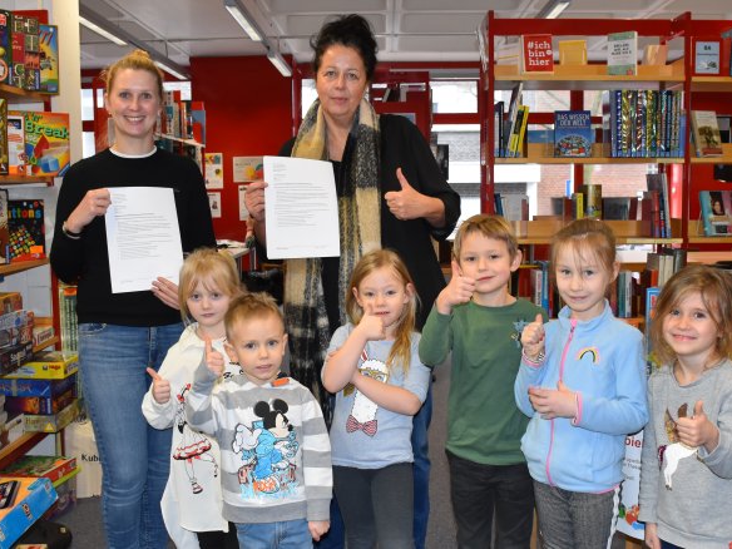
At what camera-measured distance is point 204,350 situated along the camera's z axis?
2118 mm

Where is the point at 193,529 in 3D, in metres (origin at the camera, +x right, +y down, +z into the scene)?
(-0.49, 0.73, 2.18)

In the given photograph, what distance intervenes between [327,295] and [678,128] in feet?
10.6

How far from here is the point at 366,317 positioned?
76.2 inches

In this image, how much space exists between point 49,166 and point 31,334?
81 centimetres

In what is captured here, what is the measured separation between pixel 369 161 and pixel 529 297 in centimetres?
310

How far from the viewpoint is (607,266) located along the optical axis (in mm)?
1989

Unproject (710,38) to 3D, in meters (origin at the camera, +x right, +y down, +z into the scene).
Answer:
(2.11, -1.45, 4.56)

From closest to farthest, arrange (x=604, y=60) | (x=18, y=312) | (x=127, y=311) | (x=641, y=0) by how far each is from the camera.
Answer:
(x=127, y=311), (x=18, y=312), (x=641, y=0), (x=604, y=60)

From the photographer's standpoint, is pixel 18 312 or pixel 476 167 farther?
pixel 476 167

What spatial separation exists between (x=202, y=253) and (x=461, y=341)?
0.81 metres

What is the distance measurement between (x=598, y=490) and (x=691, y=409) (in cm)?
34

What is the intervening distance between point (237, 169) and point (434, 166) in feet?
30.4

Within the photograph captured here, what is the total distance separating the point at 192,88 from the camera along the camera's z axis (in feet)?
37.0

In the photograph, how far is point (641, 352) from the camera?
194 cm

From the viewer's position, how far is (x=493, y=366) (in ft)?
6.68

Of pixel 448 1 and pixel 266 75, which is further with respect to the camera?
pixel 266 75

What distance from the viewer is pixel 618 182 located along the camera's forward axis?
1262 centimetres

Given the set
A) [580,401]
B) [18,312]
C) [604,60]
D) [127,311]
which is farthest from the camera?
[604,60]

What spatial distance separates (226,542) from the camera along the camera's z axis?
2.22 metres

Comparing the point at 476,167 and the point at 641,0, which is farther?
the point at 476,167

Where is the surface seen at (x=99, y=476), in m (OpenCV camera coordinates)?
(-1.31, 1.00, 3.78)

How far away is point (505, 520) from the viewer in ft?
6.76
